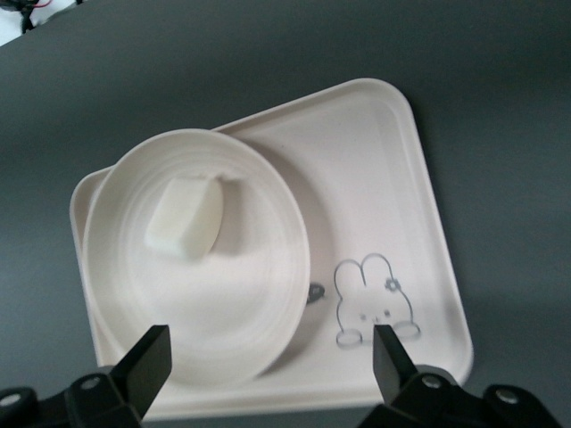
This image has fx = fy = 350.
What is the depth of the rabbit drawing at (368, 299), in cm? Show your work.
Actual size ≈ 4.7 cm
Opposite edges: (337, 305), (404, 293)
Apparent size = √((404 − 337)² + (305 − 293)²) = 68 px
Distance = focal length × actual size / apparent size = 350 × 4.7 / 68 = 24.2 cm
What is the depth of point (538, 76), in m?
0.218
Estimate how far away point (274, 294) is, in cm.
26.0
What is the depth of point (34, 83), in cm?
34.6
